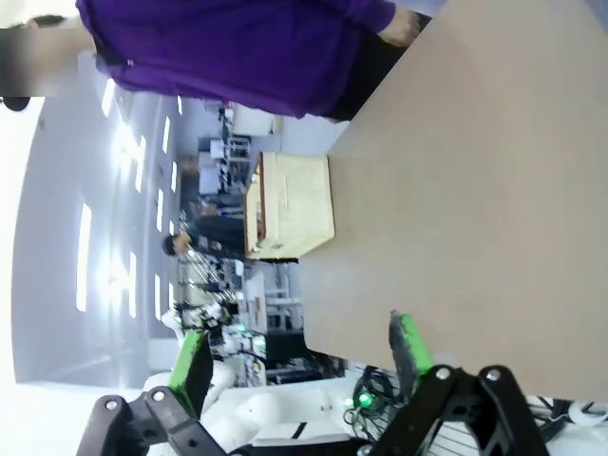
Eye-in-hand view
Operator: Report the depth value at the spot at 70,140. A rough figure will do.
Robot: 259 centimeters
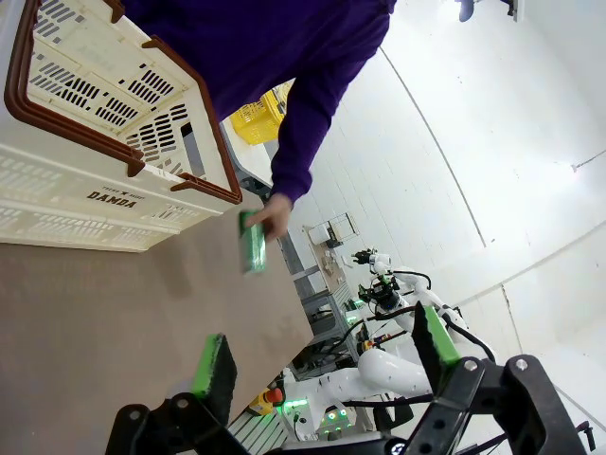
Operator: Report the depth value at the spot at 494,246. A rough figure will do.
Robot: 401 centimeters
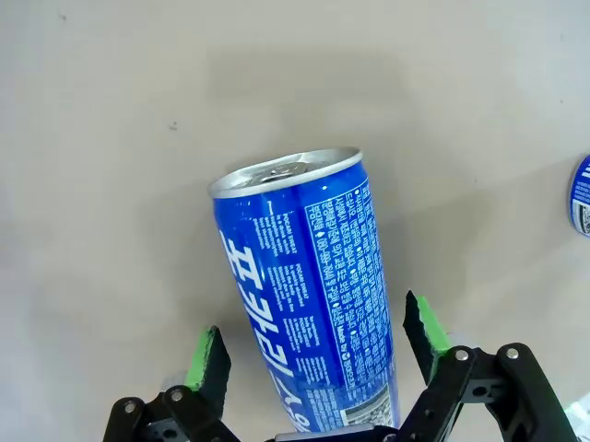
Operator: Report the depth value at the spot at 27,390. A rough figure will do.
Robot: 16 centimeters
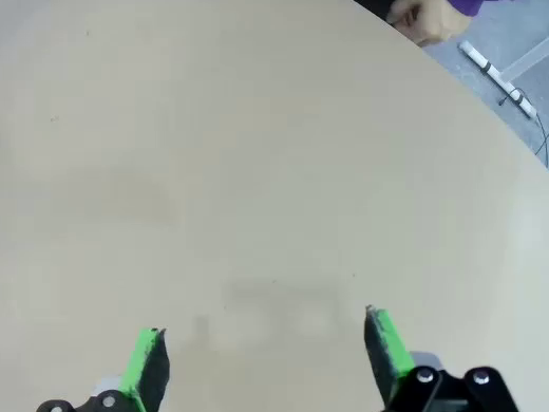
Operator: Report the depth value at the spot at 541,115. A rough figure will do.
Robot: 126 centimeters
